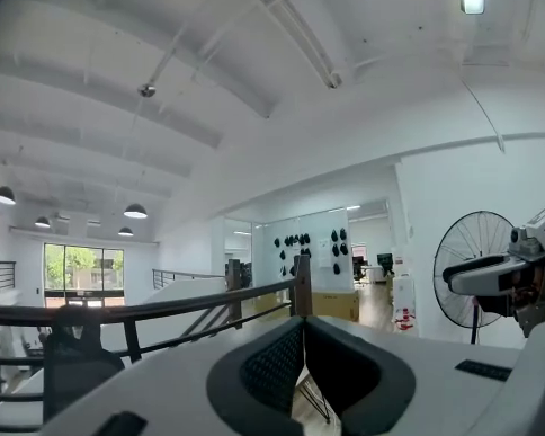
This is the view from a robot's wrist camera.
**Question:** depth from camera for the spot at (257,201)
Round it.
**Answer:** ~8 feet

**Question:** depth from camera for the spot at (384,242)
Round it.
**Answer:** ~18 feet

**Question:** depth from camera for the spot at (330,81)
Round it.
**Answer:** ~6 feet

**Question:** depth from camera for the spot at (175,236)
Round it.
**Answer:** ~16 feet

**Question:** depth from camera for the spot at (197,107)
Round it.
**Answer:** ~8 feet

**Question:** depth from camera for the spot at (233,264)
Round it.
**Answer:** ~9 feet

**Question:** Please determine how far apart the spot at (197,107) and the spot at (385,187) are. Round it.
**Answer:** ~12 feet

